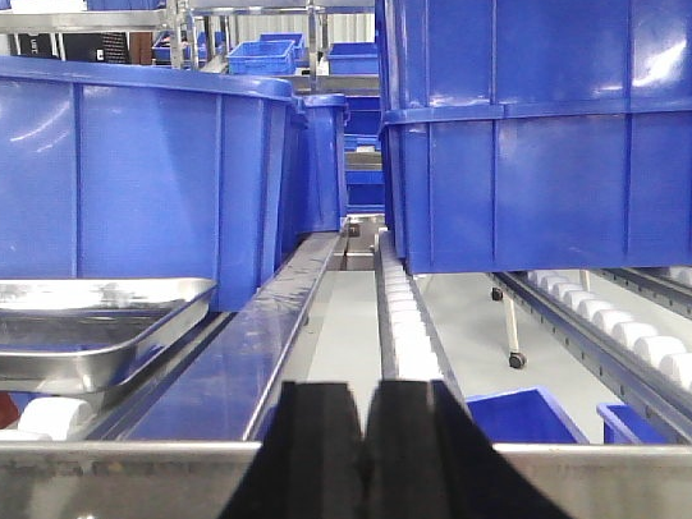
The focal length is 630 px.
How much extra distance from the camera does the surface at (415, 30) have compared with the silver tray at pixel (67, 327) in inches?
6.5

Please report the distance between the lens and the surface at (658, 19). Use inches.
23.4

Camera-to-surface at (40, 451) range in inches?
7.5

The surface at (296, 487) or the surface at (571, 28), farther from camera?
surface at (571, 28)

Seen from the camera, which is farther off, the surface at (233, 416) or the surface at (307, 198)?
surface at (307, 198)

